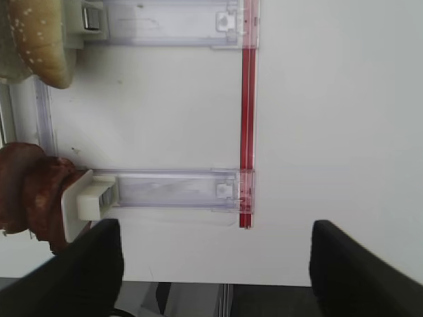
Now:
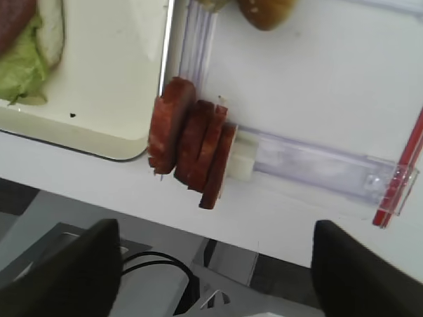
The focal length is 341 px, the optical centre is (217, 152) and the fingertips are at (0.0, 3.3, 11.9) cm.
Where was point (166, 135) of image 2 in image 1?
out of view
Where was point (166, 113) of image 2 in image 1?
out of view
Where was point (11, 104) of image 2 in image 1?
out of view
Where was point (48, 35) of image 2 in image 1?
out of view
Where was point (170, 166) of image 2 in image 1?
[20, 224]
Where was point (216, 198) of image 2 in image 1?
[65, 242]
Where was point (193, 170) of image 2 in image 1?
[35, 222]
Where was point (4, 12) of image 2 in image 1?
out of view
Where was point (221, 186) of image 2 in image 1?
[64, 230]
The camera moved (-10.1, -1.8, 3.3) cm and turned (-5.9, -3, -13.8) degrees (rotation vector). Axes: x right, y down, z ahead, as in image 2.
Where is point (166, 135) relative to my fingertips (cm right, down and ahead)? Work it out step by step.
In image 1: out of view, so can't triangulate
Estimated depth ≈ 19.8 cm
Right of the camera = (x − centre x) × depth / focal length = (166 − 217) × 19.8 / 341 = -3.0 cm
Down from the camera = (y − centre y) × depth / focal length = (135 − 152) × 19.8 / 341 = -1.0 cm
Offset = (right, down, depth) − fingertips = (-3.0, -1.0, 19.8) − (0.0, 3.3, 11.9) = (-3.0, -4.3, 7.9) cm
Is that point where the fingertips would close? no
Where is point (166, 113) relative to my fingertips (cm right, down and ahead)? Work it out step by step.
In image 1: out of view, so can't triangulate
Estimated depth ≈ 19.5 cm
Right of the camera = (x − centre x) × depth / focal length = (166 − 217) × 19.5 / 341 = -2.9 cm
Down from the camera = (y − centre y) × depth / focal length = (113 − 152) × 19.5 / 341 = -2.2 cm
Offset = (right, down, depth) − fingertips = (-2.9, -2.2, 19.5) − (0.0, 3.3, 11.9) = (-2.9, -5.5, 7.6) cm
Is that point where the fingertips would close? no
